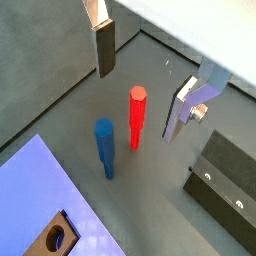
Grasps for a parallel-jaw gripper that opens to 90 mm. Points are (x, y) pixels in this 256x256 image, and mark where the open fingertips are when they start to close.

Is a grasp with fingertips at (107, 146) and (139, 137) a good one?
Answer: No

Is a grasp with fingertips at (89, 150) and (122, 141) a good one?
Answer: Yes

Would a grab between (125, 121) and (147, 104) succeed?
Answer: Yes

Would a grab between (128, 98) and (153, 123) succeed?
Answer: Yes

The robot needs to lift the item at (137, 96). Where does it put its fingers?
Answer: [[122, 111], [152, 115]]

